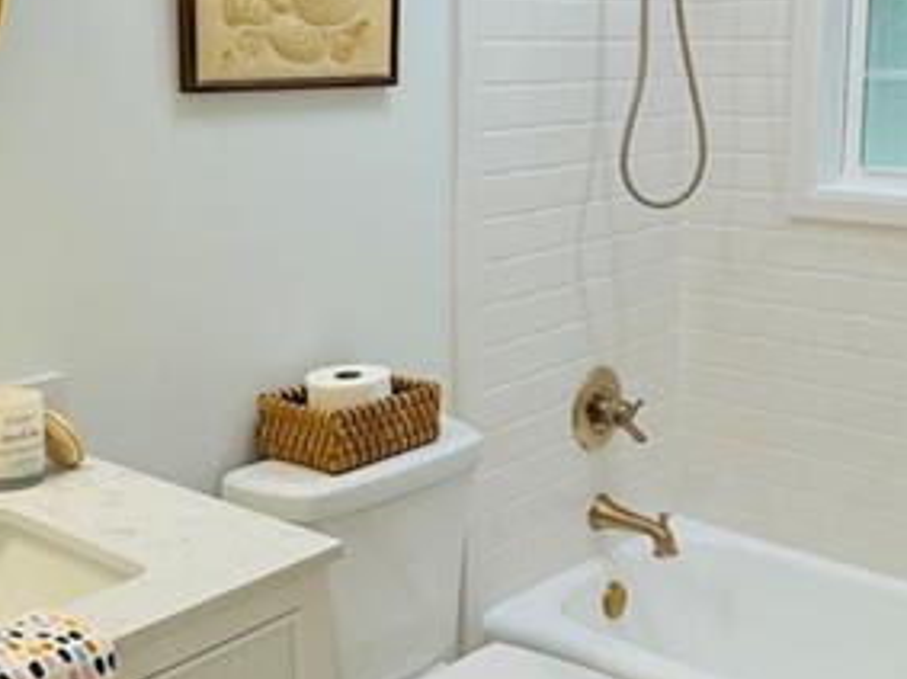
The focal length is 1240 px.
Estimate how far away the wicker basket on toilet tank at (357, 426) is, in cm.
190.3
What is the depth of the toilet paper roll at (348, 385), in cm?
194.1
